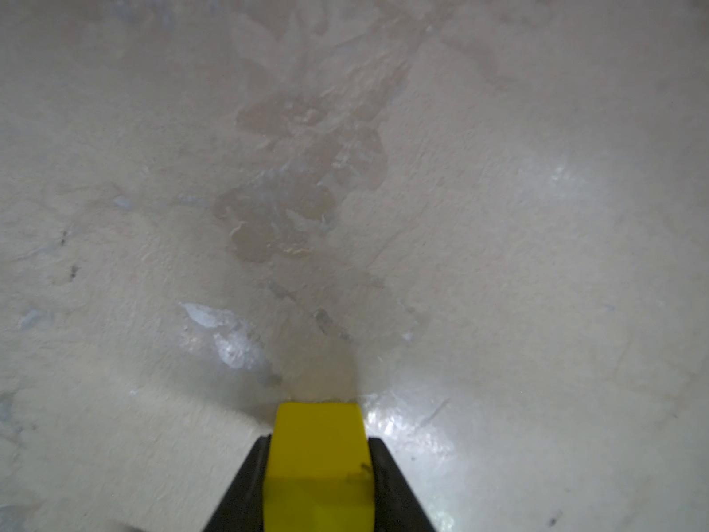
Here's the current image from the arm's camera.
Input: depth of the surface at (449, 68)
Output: 9.3 cm
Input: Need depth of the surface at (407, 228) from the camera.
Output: 10.1 cm
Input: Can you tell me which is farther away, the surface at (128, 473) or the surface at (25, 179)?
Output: the surface at (128, 473)
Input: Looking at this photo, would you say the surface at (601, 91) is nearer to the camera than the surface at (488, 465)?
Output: yes
